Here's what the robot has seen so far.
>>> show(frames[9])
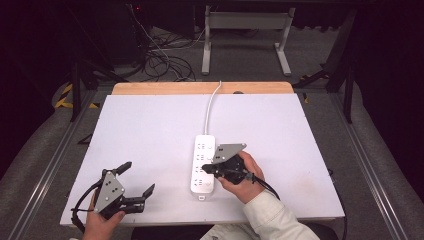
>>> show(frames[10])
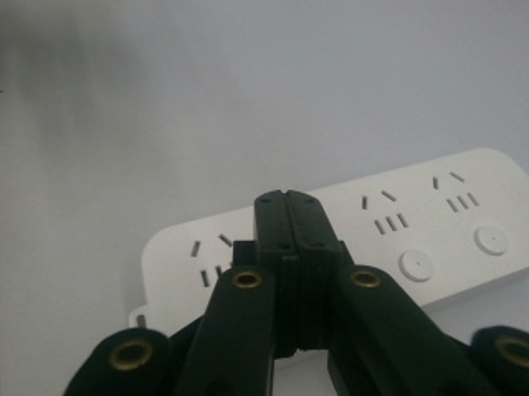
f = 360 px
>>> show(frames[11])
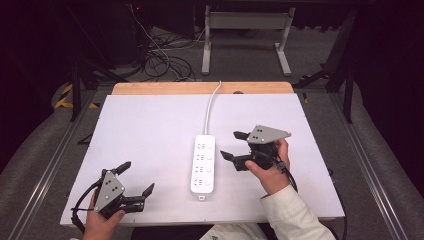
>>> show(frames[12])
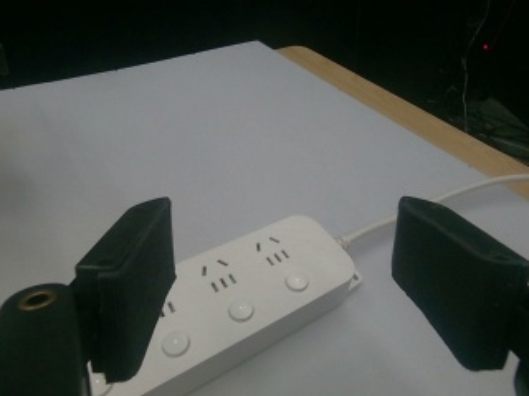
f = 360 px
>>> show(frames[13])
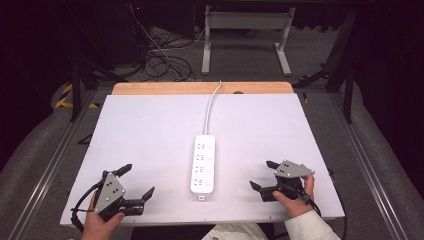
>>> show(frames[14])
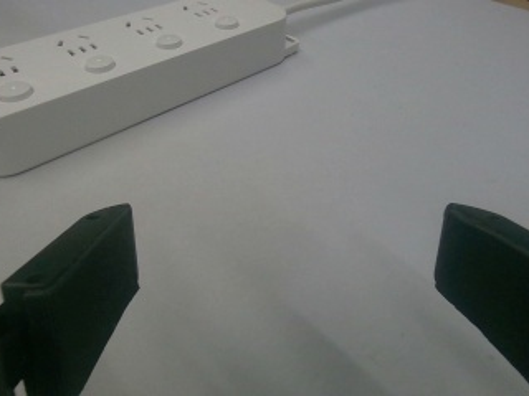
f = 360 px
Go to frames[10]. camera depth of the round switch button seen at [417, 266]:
16.2 centimetres
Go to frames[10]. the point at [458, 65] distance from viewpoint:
29.8 centimetres
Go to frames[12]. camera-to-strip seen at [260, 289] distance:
22.9 centimetres
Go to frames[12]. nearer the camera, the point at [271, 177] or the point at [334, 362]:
The point at [334, 362]
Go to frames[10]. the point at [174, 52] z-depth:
27.3 centimetres
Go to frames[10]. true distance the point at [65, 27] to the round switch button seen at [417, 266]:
30.1 centimetres
